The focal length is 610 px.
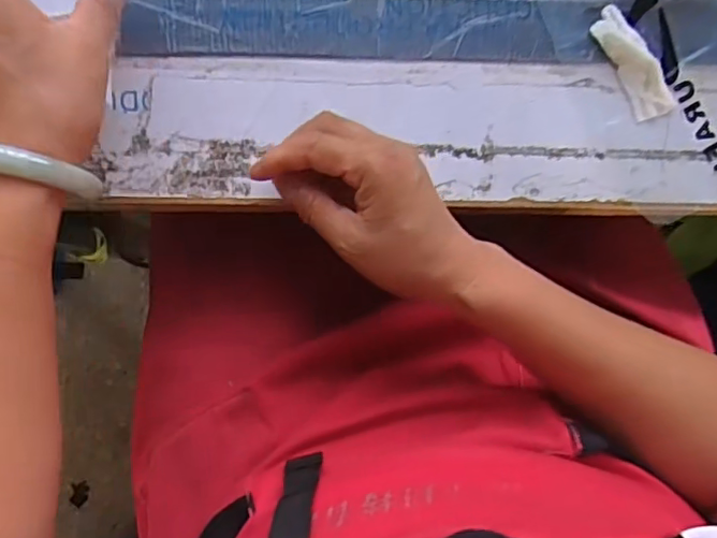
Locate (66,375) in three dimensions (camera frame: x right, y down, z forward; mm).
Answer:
(-536, 195, 1058)

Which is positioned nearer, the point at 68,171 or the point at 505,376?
the point at 68,171

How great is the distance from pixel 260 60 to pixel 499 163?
0.544 feet

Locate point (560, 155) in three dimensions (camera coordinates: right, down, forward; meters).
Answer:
(0.130, -0.072, 0.417)

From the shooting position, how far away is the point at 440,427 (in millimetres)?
372

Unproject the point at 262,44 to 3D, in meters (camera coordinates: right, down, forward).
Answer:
(-0.062, -0.138, 0.393)

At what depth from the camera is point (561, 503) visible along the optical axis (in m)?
0.294

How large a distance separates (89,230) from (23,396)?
63.7cm

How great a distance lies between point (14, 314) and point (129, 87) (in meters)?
0.170

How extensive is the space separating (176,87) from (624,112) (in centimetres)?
28.8

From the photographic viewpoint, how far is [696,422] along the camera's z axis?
342mm

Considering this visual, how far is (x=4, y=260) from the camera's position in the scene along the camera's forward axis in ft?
0.893

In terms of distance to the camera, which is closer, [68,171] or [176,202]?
[68,171]

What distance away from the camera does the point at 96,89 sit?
30.4cm

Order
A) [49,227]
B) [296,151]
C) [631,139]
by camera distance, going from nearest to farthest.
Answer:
[49,227] → [296,151] → [631,139]

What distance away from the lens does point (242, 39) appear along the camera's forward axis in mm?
391

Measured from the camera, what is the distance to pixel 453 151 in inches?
16.07

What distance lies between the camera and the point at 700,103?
43.1 cm

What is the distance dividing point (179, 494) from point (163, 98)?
265 mm

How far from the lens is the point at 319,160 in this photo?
1.112 feet

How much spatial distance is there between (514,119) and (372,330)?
0.546 ft

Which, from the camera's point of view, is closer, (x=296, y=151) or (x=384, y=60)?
(x=296, y=151)

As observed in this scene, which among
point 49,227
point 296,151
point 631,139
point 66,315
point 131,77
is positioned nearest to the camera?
point 49,227
